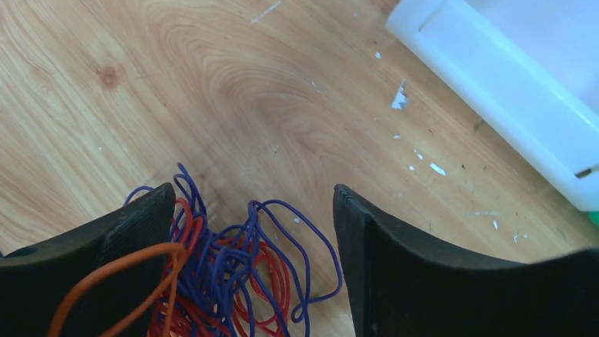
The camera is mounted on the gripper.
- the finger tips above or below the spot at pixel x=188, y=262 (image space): above
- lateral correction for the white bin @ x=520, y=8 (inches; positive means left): -6
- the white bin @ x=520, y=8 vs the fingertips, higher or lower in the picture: higher
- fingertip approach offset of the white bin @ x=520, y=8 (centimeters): 10
